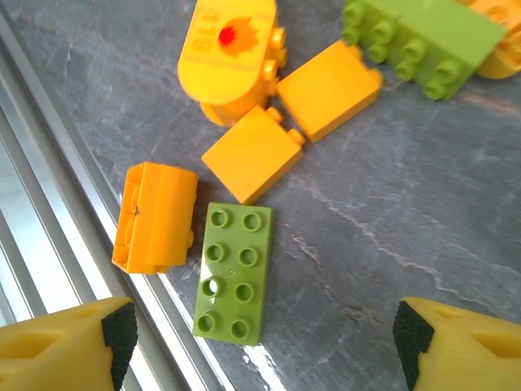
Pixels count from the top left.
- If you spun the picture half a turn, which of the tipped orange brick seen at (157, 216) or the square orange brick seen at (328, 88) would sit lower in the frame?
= the square orange brick
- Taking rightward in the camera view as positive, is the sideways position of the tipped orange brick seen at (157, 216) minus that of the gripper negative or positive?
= negative
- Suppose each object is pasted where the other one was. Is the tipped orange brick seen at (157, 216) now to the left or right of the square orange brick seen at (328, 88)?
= right
